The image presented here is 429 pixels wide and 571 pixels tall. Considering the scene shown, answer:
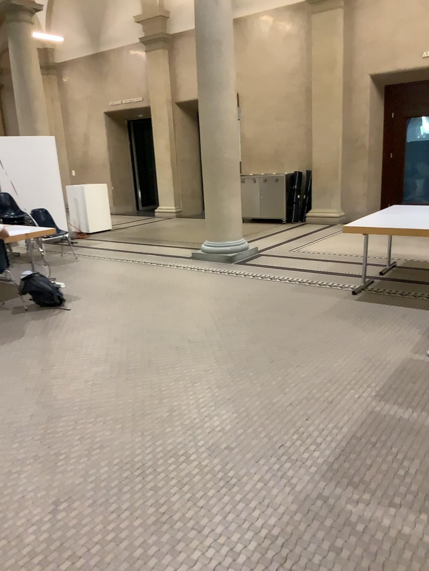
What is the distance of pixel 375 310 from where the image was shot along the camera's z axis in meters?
4.39

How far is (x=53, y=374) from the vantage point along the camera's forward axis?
3.45 m

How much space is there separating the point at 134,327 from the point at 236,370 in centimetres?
128

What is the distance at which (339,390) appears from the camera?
118 inches

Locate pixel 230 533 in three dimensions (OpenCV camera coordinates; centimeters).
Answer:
(7, 103, 193)

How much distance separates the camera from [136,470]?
2.34 metres

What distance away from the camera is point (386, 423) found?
2.60 metres

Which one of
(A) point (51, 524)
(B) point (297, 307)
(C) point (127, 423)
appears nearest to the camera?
(A) point (51, 524)

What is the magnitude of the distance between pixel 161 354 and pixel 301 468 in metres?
1.67

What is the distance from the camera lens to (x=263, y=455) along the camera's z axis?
7.88 ft

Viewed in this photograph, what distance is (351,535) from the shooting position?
188 cm

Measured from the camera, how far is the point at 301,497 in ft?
6.88

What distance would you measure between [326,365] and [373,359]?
1.16 feet

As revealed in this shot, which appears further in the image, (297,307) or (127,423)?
(297,307)

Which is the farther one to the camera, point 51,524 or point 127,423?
point 127,423

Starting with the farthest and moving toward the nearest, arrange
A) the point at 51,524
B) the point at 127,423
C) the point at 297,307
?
1. the point at 297,307
2. the point at 127,423
3. the point at 51,524

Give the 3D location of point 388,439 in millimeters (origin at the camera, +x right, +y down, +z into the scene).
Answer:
(908, 832, 2459)

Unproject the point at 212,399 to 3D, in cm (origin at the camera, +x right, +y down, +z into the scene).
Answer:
(-1, 76, 298)

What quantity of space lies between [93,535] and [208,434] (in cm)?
82

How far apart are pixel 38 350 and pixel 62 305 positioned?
112 centimetres

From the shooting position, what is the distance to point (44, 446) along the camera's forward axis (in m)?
2.59

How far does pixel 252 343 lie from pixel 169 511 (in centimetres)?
188
